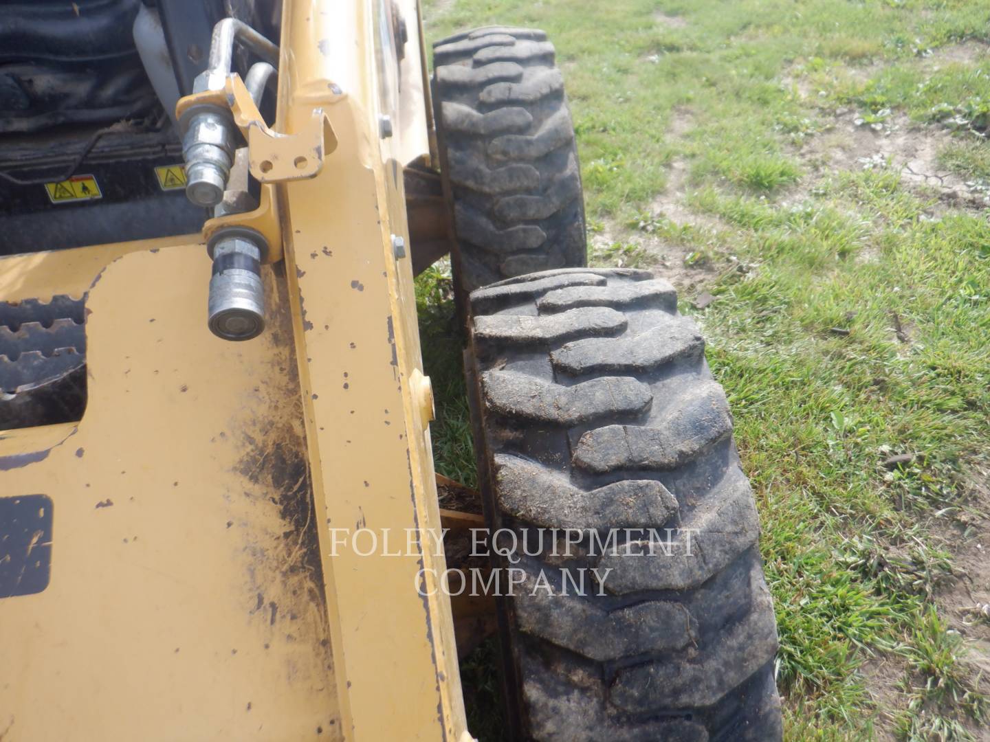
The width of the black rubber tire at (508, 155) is 0.230 metres.
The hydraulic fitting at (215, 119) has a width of 0.045 metres.
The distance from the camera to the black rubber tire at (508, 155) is 1.734 metres.
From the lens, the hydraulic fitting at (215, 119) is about 1.013 metres away.
